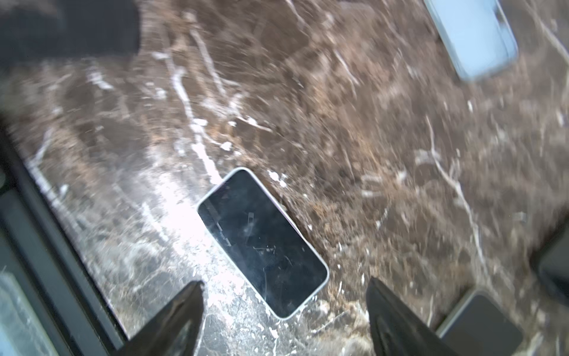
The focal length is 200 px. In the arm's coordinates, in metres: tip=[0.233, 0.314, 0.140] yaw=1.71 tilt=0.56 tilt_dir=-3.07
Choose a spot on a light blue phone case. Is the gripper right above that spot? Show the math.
Light blue phone case: pixel (471, 22)
Spot straight below the gripper: (277, 236)
Offset right in the image ≈ 0.241 m
Offset up in the image ≈ 0.240 m
Image right, in the arm's axes = (cos(yaw), sin(yaw)) = (cos(1.71), sin(1.71)) = (-0.139, 0.990)
Image up, in the arm's axes = (-sin(yaw), cos(yaw)) = (-0.990, -0.139)
Move = offset right × image right + offset up × image up = 0.241 × (-0.139, 0.990) + 0.240 × (-0.990, -0.139) = (-0.271, 0.205) m
New position = tip + move = (0.233, 0.314) + (-0.271, 0.205) = (-0.038, 0.519) m
Distance to move = √((-0.271)² + 0.205²) = 0.340 m
Lined up (within 0.02 m)? 0.340 ≥ 0.02, so no
